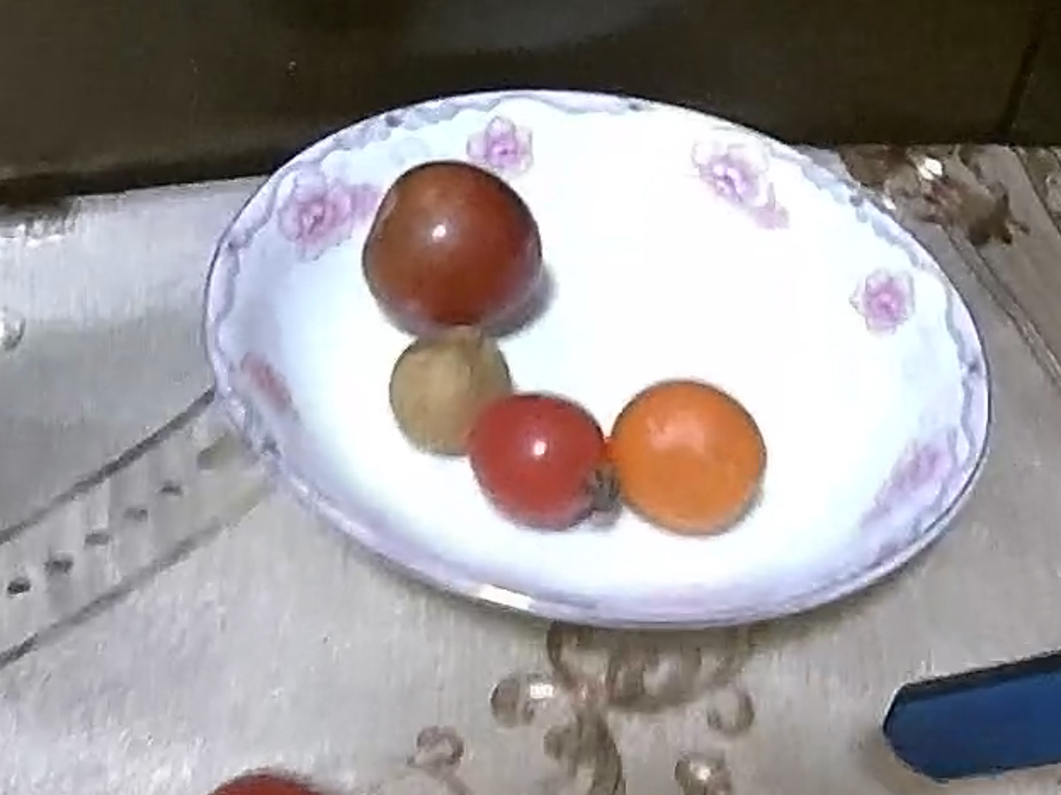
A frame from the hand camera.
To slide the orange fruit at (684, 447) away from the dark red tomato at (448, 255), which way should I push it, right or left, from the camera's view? right
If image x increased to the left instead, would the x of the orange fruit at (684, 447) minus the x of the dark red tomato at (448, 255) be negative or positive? negative
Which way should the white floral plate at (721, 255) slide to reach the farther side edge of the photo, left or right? left
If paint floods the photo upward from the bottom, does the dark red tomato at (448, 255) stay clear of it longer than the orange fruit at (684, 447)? yes
